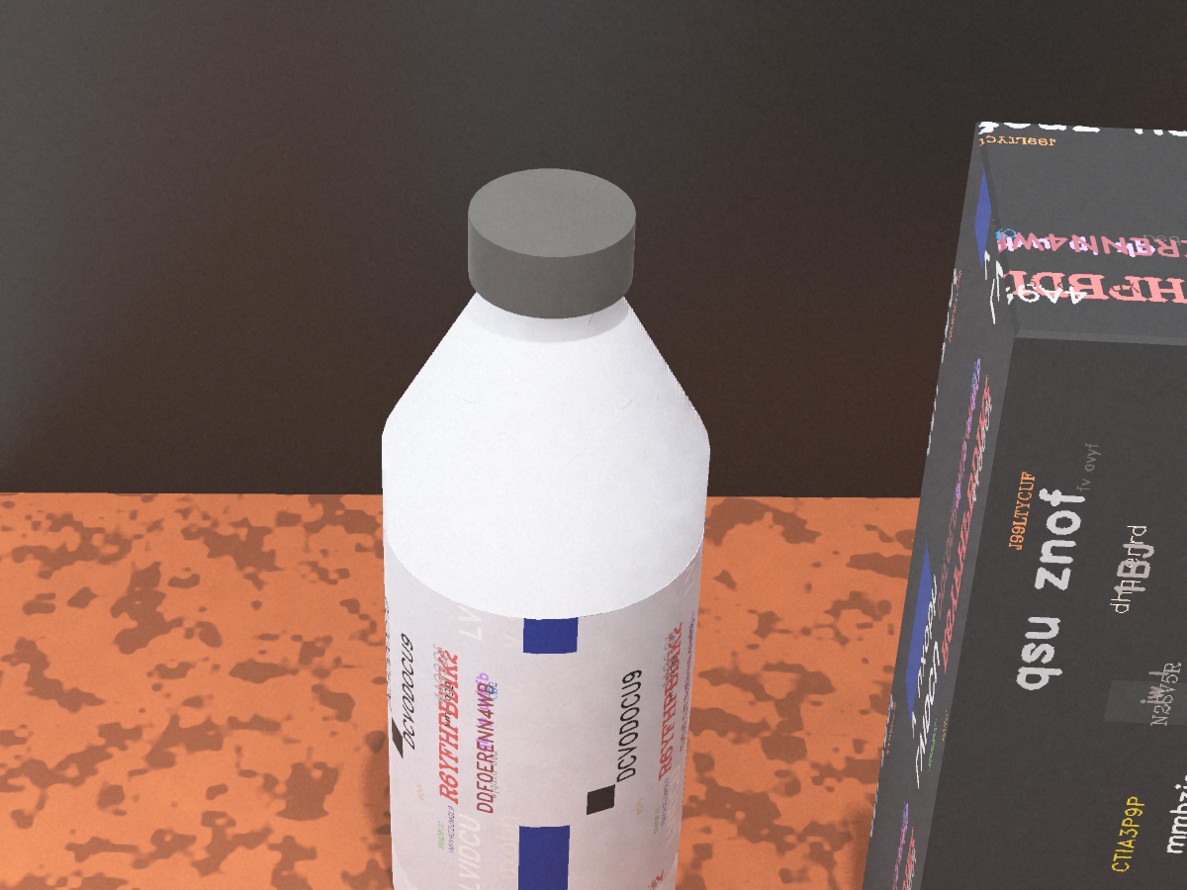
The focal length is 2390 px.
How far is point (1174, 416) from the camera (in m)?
0.349
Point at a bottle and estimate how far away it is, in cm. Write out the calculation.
Location: (542, 565)
Endpoints: (383, 529), (703, 529)
Apparent size = 703 - 383 = 320 px
Physical size: about 6.1 cm
Distance from the camera = focal length * physical size / apparent size = 2390 * 6.1 / 320 = 45.6 cm
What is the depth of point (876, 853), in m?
0.478
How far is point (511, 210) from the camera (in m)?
0.428
